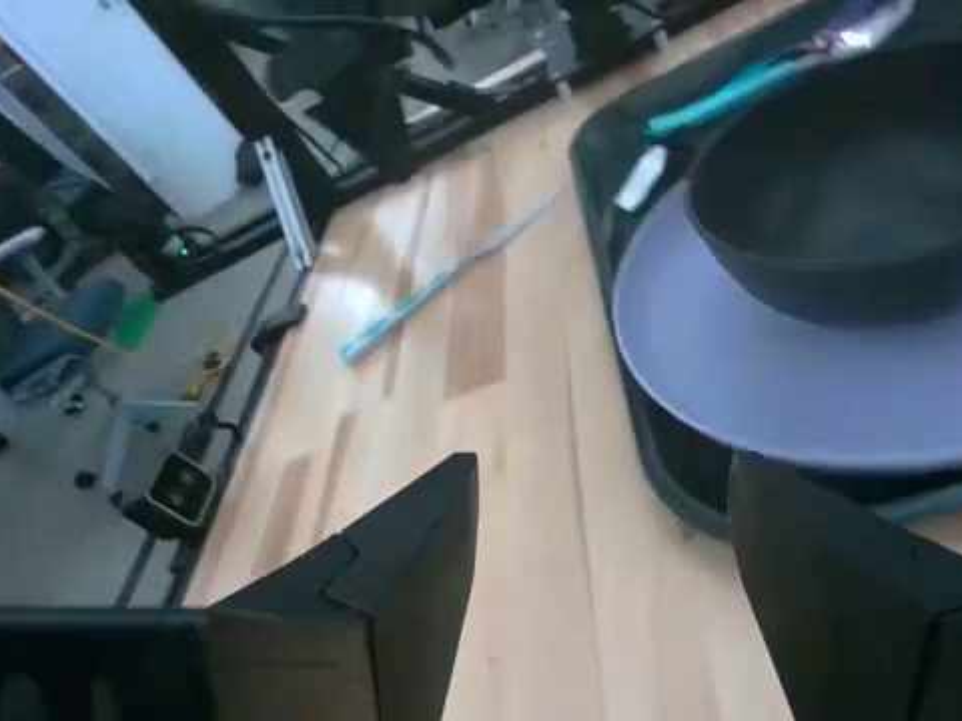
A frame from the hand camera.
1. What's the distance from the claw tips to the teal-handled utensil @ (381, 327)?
From the fingertips, the distance to the teal-handled utensil @ (381, 327) comes to 0.433 m.
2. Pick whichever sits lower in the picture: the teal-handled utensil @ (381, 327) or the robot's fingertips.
The robot's fingertips are lower in the picture.
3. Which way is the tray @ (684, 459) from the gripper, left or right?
Compared with the jaws, the tray @ (684, 459) is off to the right.
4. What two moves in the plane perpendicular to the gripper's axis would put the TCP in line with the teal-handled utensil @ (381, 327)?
The in-plane displacement from the gripper axis to the teal-handled utensil @ (381, 327) amounts to 0.138 m to the left and 0.099 m down.
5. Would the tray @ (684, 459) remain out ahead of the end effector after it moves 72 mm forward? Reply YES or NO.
YES
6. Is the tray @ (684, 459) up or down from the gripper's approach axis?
In the gripper's frame, the vertical direction toward the tray @ (684, 459) is down.
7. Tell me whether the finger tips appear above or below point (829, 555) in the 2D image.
The finger tips appear above point (829, 555) in the 2D image.
